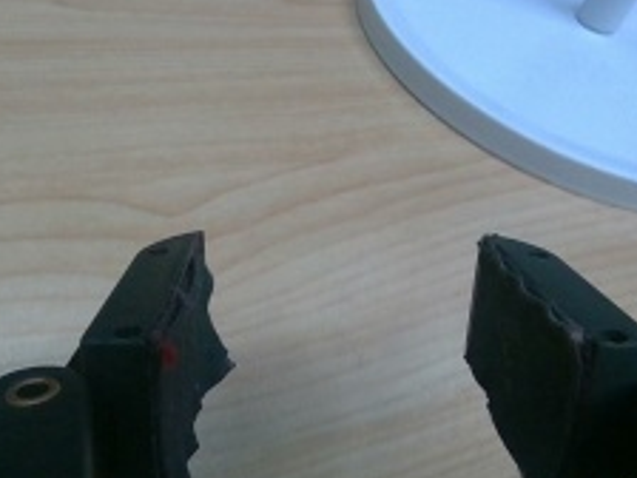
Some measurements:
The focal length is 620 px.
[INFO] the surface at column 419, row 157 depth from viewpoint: 215 millimetres
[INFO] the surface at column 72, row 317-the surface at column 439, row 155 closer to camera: the surface at column 72, row 317
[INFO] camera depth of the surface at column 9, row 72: 199 millimetres
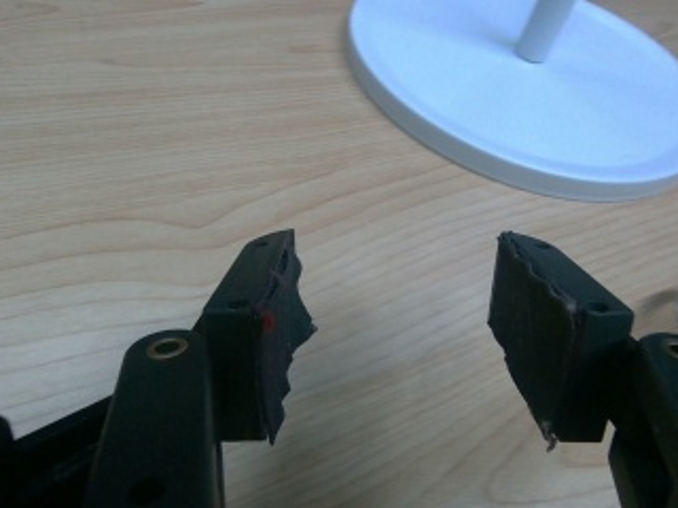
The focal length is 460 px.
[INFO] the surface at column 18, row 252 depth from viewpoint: 154 millimetres
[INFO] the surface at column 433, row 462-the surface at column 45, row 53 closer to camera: the surface at column 433, row 462
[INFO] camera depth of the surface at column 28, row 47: 216 millimetres
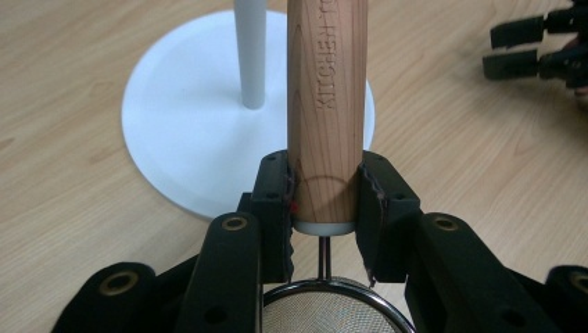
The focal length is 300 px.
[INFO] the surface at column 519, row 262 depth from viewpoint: 236 millimetres
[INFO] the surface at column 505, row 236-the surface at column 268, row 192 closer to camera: the surface at column 268, row 192
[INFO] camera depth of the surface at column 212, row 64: 265 millimetres
